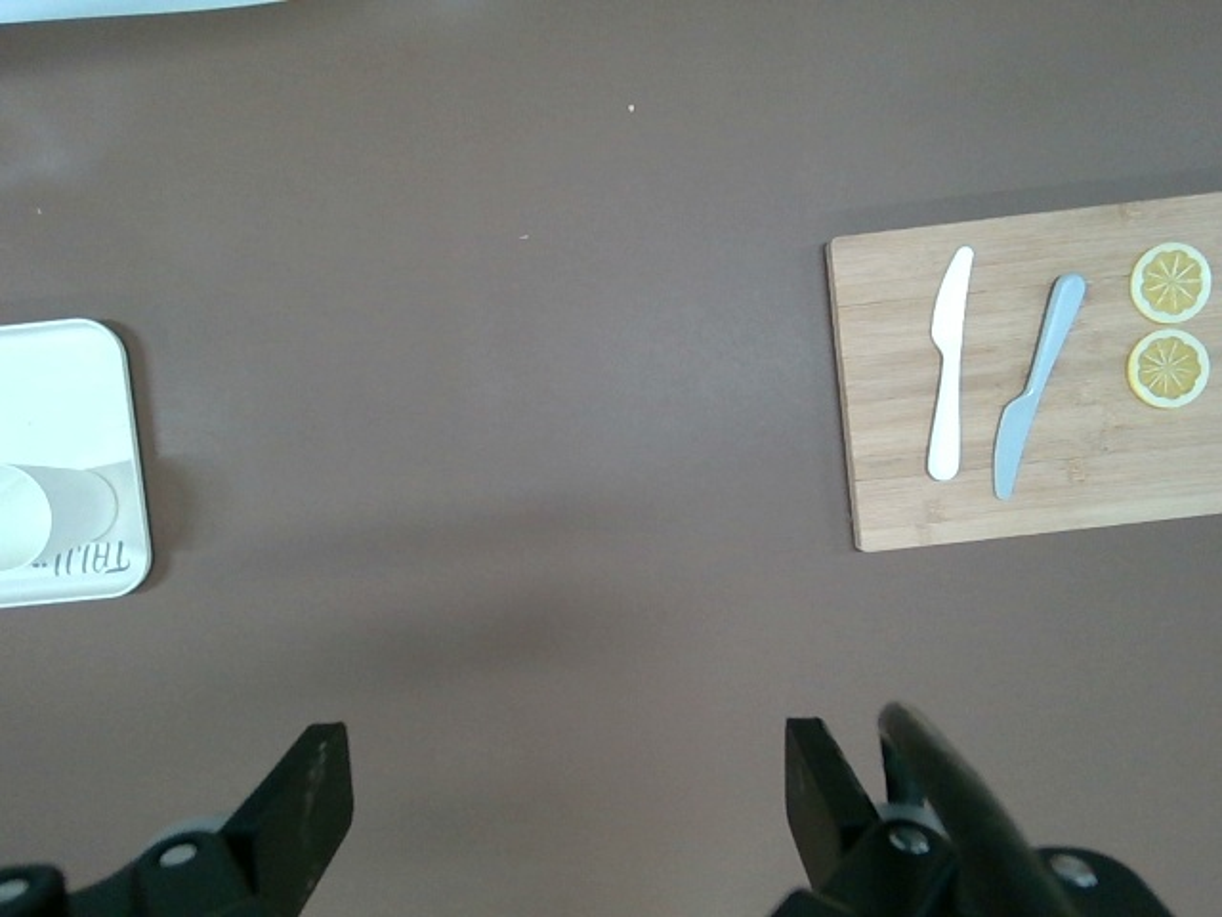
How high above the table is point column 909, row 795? About 46.4 centimetres
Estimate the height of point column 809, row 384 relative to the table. About 0.0 centimetres
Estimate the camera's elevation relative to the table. About 57.3 centimetres
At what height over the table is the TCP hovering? About 41.3 centimetres
